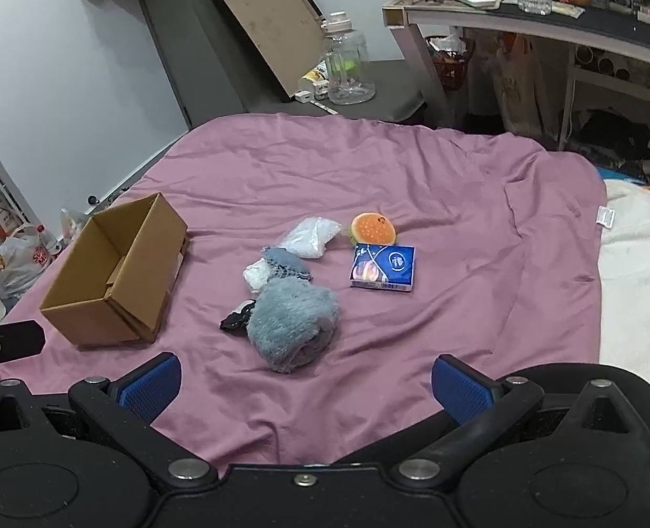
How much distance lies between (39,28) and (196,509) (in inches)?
69.17

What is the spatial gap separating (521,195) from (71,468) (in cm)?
55.9

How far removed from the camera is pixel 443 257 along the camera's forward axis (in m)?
0.459

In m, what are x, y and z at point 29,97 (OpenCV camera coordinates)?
(-1.147, -0.656, 1.112)

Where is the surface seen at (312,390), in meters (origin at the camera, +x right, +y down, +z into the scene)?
(-0.011, 0.116, 0.349)

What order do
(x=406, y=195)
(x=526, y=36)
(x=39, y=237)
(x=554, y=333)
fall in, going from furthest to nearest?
(x=39, y=237)
(x=526, y=36)
(x=406, y=195)
(x=554, y=333)

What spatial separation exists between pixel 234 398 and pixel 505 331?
0.917 ft

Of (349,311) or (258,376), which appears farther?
(349,311)

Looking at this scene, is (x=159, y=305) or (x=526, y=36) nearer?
(x=159, y=305)

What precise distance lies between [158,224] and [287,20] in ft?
2.748

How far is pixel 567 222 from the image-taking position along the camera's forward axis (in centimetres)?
43.4

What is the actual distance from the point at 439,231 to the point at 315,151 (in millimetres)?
295

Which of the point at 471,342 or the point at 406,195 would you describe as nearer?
the point at 471,342

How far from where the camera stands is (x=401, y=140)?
62.8cm

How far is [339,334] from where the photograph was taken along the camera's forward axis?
0.399 m

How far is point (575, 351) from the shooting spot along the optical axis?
12.80 inches

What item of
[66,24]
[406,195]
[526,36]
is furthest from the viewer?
[66,24]

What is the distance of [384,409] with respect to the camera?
34.2 cm

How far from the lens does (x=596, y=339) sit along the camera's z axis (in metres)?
0.324

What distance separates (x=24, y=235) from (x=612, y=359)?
74.91 inches

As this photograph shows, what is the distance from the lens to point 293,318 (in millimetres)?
347

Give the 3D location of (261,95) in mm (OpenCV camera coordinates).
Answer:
(-165, -446, 968)

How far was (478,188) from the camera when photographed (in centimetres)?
52.4
